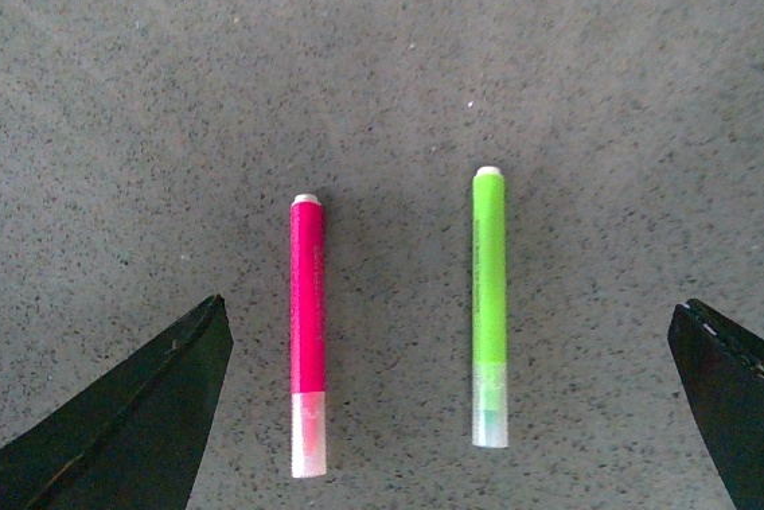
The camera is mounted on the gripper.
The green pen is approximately 1.6 cm in width.
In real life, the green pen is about 13.0 cm long.
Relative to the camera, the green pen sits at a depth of 27.0 cm.
